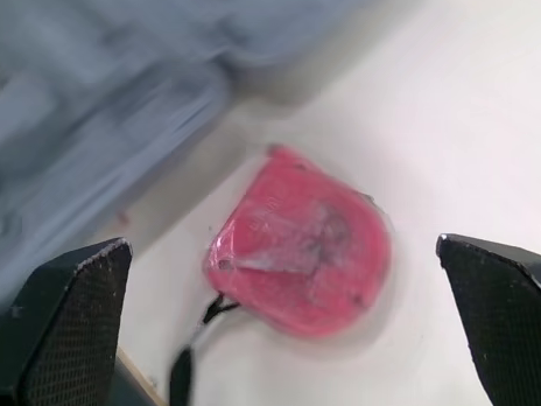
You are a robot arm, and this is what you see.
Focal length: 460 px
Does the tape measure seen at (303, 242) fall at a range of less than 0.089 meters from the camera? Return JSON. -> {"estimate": false}
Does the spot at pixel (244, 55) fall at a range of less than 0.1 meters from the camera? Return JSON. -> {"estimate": false}
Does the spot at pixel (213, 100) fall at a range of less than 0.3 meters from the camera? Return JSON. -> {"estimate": true}
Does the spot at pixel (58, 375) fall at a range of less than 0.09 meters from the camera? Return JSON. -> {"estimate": true}
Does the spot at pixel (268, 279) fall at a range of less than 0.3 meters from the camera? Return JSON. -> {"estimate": true}
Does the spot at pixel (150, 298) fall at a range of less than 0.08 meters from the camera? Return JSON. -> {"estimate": false}
